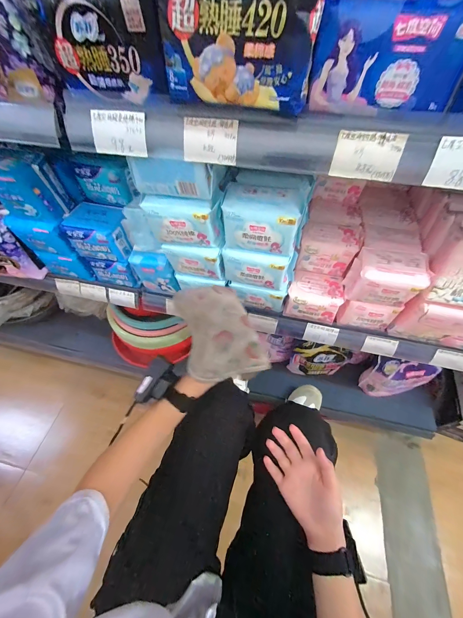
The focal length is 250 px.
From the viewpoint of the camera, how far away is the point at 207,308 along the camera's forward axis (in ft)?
1.269

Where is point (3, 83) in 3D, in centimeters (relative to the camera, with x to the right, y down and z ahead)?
(-27.9, -27.5, 30.1)

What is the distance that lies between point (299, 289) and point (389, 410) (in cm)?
74.6

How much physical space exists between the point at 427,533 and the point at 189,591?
0.790 meters

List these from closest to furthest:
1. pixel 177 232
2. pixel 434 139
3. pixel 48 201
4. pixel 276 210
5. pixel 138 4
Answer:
1. pixel 138 4
2. pixel 434 139
3. pixel 276 210
4. pixel 177 232
5. pixel 48 201

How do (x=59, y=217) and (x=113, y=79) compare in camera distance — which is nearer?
(x=113, y=79)

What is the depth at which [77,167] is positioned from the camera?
0.461 meters

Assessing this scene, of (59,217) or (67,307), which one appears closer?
(59,217)

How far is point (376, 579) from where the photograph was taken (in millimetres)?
715

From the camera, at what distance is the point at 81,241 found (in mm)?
489

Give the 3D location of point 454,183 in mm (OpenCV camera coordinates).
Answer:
(239, -135, 264)

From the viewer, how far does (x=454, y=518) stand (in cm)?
90.9

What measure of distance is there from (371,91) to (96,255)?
0.520 meters

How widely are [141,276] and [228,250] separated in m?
0.224

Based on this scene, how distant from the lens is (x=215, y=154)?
0.963 ft

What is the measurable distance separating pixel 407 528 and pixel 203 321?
93.8cm

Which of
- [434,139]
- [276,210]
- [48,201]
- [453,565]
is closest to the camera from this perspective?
[434,139]

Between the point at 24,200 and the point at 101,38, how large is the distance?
0.323 metres

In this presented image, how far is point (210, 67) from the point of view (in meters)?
0.232

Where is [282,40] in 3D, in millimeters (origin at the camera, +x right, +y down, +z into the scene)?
(43, -227, 208)

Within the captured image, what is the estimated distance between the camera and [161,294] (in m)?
0.577

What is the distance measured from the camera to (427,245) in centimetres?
44.1

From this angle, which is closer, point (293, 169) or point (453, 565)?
point (293, 169)
